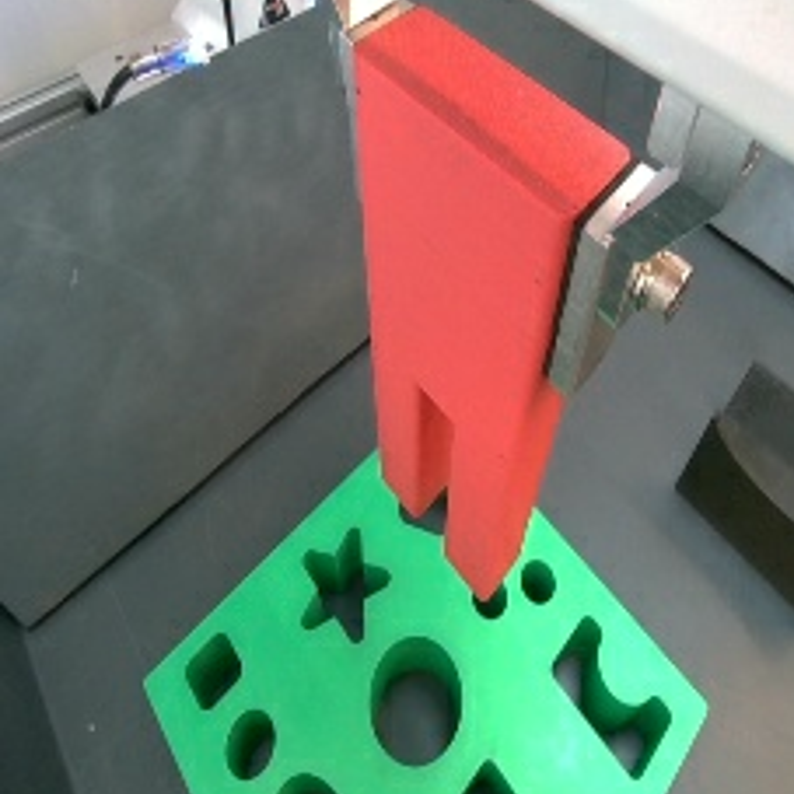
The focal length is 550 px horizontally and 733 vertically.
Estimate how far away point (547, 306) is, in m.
0.123
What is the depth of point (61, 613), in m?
0.379
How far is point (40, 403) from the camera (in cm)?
36.4
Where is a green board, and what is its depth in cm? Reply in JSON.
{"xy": [313, 666], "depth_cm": 31.8}
